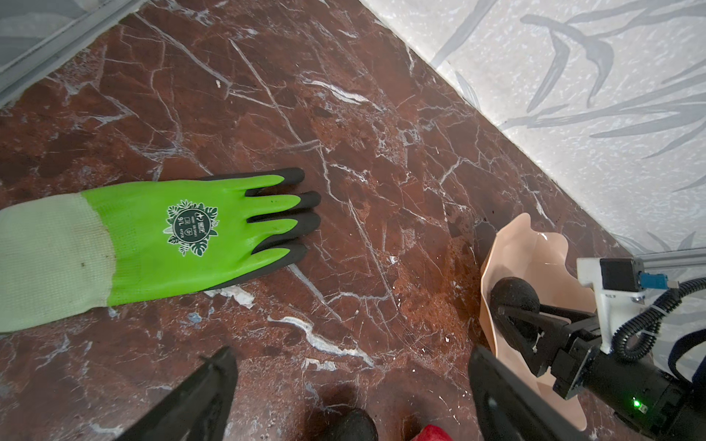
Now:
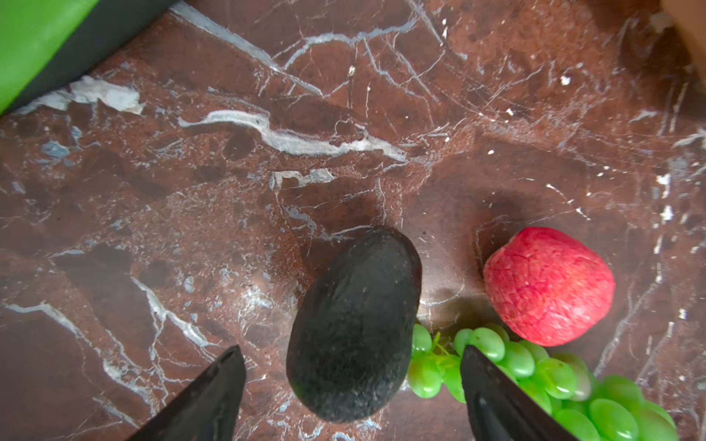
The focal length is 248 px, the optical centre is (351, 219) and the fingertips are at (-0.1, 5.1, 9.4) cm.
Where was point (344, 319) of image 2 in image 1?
out of view
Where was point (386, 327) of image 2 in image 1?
out of view
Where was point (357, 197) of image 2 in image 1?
[345, 384]
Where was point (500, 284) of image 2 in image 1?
out of view
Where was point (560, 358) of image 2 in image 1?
out of view
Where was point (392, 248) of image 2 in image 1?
[367, 426]
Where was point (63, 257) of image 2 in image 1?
[157, 391]
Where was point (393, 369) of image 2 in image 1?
out of view
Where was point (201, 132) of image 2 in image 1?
[276, 326]
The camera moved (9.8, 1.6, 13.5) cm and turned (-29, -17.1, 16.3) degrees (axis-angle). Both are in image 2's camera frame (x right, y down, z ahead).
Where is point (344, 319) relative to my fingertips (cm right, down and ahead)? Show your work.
Same point in image 1: out of view, so can't triangulate
Estimated depth ≈ 10.3 cm
Right of the camera ≈ -0.3 cm
Down from the camera ≈ 3.9 cm
From the fingertips = (right, down, depth) - fingertips = (-0.3, 3.9, 10.3) - (-0.1, 5.1, 9.4) = (-0.2, -1.2, 0.9) cm
Between the fingers? maybe
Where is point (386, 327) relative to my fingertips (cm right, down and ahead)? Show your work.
Same point in image 1: out of view, so can't triangulate
Estimated depth ≈ 10.6 cm
Right of the camera ≈ 1.5 cm
Down from the camera ≈ 4.3 cm
From the fingertips = (right, down, depth) - fingertips = (1.5, 4.3, 10.6) - (-0.1, 5.1, 9.4) = (1.6, -0.8, 1.2) cm
Between the fingers? maybe
